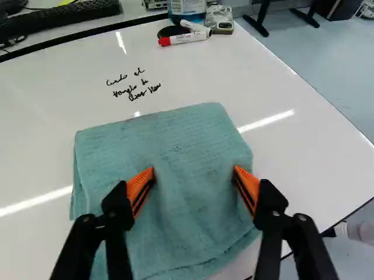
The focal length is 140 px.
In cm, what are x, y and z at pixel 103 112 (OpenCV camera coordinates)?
(-16.0, -6.0, 25.2)

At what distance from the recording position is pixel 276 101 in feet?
0.850

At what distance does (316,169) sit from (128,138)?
28.4cm

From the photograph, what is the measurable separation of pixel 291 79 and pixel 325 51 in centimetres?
224.0

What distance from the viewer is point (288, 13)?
2101 millimetres

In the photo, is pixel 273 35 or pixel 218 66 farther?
pixel 273 35

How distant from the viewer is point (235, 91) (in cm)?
27.2

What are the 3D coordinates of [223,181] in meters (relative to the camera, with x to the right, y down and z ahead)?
(0.041, 0.048, 0.181)

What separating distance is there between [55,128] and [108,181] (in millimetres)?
157

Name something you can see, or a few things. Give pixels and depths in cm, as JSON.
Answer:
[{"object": "bottle", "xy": [187, 7], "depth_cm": 36.2}, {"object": "folded towel", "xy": [175, 146], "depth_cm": 20.9}]

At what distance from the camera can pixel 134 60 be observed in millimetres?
324

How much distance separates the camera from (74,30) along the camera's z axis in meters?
0.389

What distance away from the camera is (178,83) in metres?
0.284

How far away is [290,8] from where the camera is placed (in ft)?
6.997

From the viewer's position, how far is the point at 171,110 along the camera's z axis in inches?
9.56

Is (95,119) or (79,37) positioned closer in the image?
(95,119)

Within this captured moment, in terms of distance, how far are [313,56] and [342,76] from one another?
15.34 inches

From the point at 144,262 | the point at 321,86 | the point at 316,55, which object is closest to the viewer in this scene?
the point at 144,262
